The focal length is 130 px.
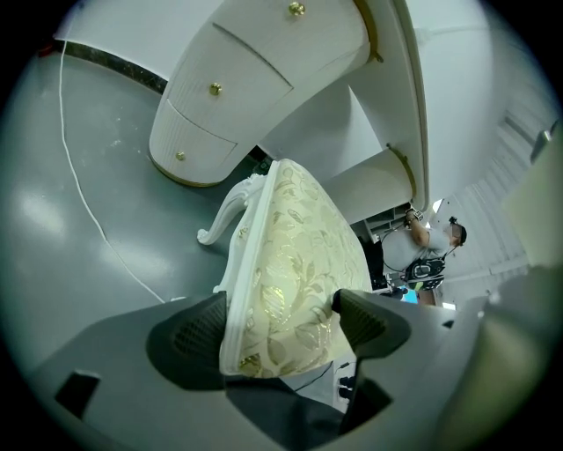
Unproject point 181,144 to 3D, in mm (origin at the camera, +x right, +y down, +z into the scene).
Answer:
(-320, -262, 326)

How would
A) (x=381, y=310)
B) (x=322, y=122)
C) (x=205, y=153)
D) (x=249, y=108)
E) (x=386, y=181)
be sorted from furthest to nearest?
1. (x=322, y=122)
2. (x=386, y=181)
3. (x=205, y=153)
4. (x=249, y=108)
5. (x=381, y=310)

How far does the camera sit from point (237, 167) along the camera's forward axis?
0.691 meters

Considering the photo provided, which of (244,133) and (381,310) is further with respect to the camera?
(244,133)

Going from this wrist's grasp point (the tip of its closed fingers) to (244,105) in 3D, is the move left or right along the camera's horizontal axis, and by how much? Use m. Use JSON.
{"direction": "left", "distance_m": 0.106}

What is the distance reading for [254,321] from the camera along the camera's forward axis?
0.291ft

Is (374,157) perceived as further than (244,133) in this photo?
Yes

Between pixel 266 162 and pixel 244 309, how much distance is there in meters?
0.842

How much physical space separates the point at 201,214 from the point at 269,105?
1.370 feet

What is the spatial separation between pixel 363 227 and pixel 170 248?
1233 mm

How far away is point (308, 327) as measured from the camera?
101 mm

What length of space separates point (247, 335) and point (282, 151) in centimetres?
94.1

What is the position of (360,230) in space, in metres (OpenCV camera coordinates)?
(0.667, 0.037, 1.034)

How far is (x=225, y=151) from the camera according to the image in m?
0.392

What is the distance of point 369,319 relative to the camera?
0.215 ft

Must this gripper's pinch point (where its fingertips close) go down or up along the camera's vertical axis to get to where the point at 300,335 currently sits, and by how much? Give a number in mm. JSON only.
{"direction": "down", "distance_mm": 44}

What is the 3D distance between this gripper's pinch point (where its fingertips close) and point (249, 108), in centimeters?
42.1

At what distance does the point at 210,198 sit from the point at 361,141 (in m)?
0.989

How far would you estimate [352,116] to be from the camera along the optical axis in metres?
0.607

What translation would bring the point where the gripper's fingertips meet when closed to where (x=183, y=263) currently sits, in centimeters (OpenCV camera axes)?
(-29.6, 5.8, 22.1)

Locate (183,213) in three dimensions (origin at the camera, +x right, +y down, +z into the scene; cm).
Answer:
(-33.3, -4.2, 39.0)

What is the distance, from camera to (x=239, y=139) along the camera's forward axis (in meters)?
0.373

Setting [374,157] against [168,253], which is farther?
[374,157]

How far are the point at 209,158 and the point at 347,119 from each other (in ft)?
2.624

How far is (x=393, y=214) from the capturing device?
1.215 metres

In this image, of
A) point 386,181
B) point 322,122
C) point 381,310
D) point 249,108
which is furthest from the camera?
point 322,122

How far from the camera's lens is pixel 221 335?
0.085m
